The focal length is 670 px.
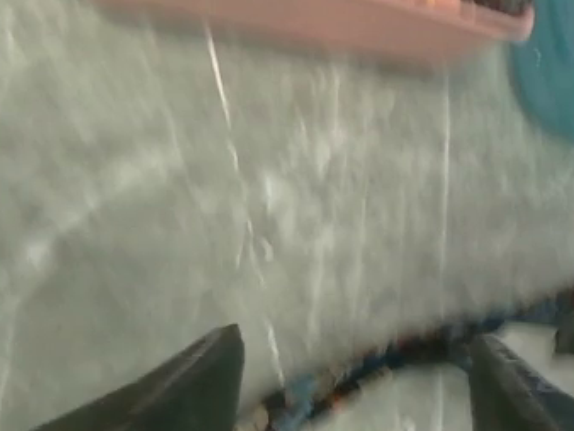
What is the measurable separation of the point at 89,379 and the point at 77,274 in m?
0.048

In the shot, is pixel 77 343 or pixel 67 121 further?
pixel 67 121

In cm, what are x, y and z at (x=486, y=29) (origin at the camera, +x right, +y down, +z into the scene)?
(13.3, -12.4, 43.7)

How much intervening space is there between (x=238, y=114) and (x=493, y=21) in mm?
180

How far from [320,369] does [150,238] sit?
0.391 ft

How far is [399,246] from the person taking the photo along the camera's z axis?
17.40 inches

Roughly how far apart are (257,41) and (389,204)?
13.4 cm

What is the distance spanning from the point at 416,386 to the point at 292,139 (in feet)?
0.570

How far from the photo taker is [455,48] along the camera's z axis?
466mm

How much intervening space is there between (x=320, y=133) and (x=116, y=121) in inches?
5.19

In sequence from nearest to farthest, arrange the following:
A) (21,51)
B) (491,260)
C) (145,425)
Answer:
(145,425), (21,51), (491,260)

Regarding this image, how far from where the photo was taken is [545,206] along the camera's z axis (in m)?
0.561

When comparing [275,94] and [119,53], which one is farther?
[275,94]

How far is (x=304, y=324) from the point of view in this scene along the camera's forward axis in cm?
38.0

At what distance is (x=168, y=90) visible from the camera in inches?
14.79

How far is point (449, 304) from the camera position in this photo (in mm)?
453

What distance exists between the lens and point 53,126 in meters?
0.334

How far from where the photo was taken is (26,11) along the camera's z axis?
34.4 centimetres

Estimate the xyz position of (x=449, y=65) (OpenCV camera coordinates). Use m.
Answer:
(0.131, -0.121, 0.535)

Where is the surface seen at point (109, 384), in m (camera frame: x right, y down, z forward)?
(-0.080, 0.077, 0.310)

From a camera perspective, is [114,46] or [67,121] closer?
[67,121]

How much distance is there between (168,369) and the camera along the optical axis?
119mm

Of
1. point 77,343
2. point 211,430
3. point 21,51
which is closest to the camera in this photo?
point 211,430
